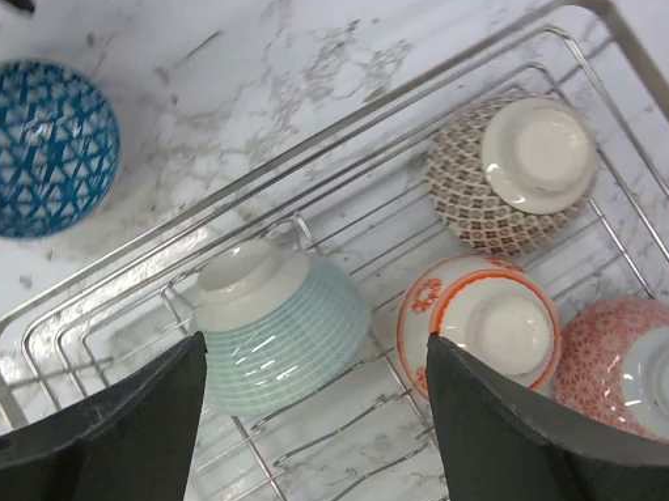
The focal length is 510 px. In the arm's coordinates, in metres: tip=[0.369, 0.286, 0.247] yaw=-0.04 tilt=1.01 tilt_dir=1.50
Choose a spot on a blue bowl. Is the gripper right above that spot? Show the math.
Blue bowl: at (28, 179)
Going straight down, the gripper lands at: (306, 352)
Error right in the picture ≈ -0.198 m
Error up in the picture ≈ 0.123 m
Picture right, in the arm's axes = (cos(yaw), sin(yaw)) = (cos(-0.04), sin(-0.04)) = (0.999, -0.040)
Picture up, in the arm's axes = (-sin(yaw), cos(yaw)) = (0.040, 0.999)
Move = error right · picture right + error up · picture up = -0.198 · (0.999, -0.040) + 0.123 · (0.040, 0.999) = (-0.193, 0.131) m
Target = tip + move = (0.369, 0.286) + (-0.193, 0.131) = (0.176, 0.417) m
Distance to move = √((-0.193)² + 0.131²) = 0.233 m
Lined up (within 0.02 m)? 0.233 ≥ 0.02, so no
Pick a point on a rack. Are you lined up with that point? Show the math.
Rack: at (304, 493)
Going straight down, the gripper lands at: (306, 352)
Error right in the picture ≈ 0.001 m
Error up in the picture ≈ -0.101 m
Picture right, in the arm's axes = (cos(yaw), sin(yaw)) = (cos(-0.04), sin(-0.04)) = (0.999, -0.040)
Picture up, in the arm's axes = (-sin(yaw), cos(yaw)) = (0.040, 0.999)
Move = error right · picture right + error up · picture up = 0.001 · (0.999, -0.040) + (-0.101) · (0.040, 0.999) = (-0.003, -0.101) m
Target = tip + move = (0.369, 0.286) + (-0.003, -0.101) = (0.366, 0.185) m
Distance to move = √((-0.003)² + (-0.101)²) = 0.101 m
Lined up (within 0.02 m)? 0.101 ≥ 0.02, so no
